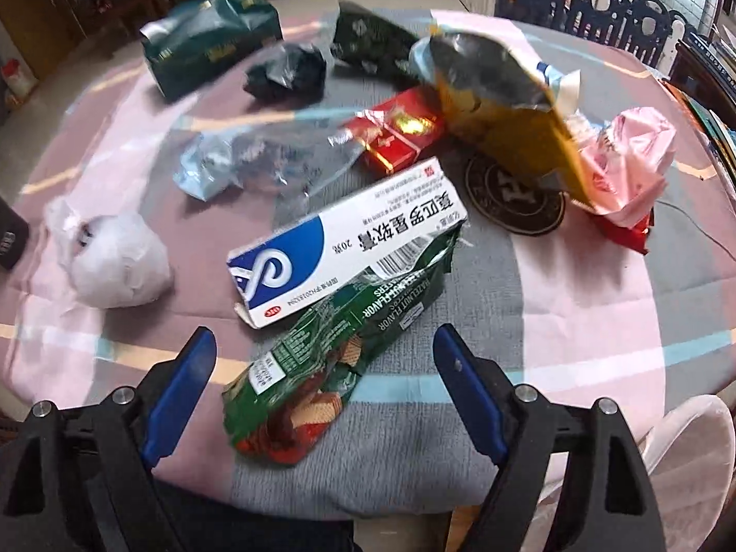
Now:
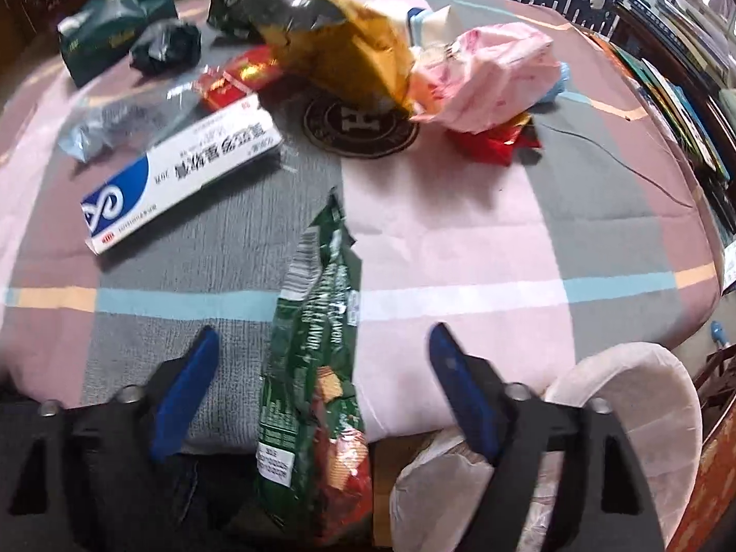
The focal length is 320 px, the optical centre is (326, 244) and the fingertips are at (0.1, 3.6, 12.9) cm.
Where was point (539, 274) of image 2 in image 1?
[649, 343]
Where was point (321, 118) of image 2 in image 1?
[482, 184]
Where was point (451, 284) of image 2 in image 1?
[595, 357]
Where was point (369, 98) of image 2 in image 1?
[532, 173]
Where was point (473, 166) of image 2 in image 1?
[607, 245]
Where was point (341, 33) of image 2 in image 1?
[540, 117]
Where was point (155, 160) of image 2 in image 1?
[332, 224]
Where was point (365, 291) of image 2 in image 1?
[537, 368]
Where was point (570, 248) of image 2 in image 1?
[668, 317]
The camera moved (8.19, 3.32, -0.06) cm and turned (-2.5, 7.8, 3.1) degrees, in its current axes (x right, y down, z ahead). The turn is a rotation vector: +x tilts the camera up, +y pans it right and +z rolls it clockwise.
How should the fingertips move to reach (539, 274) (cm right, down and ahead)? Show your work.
In image 1: (649, 343)
Lens distortion: too large to triangulate
Estimated depth ≈ 15.6 cm
Right of the camera ≈ 12.4 cm
Down from the camera ≈ 1.7 cm
Offset = (right, down, depth) - fingertips = (12.4, 1.7, 15.6) - (0.1, 3.6, 12.9) = (12.3, -1.9, 2.7) cm
Between the fingers? no
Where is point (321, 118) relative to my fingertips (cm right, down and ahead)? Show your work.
In image 1: (482, 184)
Lens distortion: too large to triangulate
Estimated depth ≈ 21.3 cm
Right of the camera ≈ -0.4 cm
Down from the camera ≈ -8.9 cm
Offset = (right, down, depth) - fingertips = (-0.4, -8.9, 21.3) - (0.1, 3.6, 12.9) = (-0.5, -12.5, 8.4) cm
Between the fingers? no
